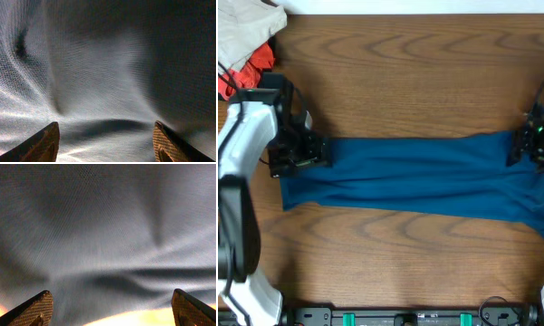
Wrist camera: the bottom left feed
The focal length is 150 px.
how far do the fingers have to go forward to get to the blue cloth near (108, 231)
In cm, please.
5.2 centimetres
